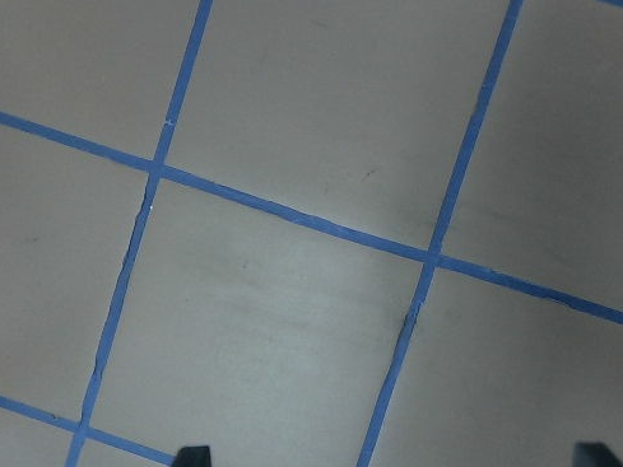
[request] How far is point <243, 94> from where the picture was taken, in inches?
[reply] The camera is 19.3 inches from point <243, 94>.
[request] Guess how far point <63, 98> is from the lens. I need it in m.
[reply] It's roughly 0.507 metres from the lens.
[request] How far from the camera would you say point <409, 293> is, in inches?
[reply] Its depth is about 19.0 inches.
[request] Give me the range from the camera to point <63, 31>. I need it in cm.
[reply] That's 50.4 centimetres.
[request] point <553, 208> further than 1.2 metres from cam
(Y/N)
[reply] N.
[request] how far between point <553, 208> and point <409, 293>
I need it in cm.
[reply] Just about 13.5 centimetres.
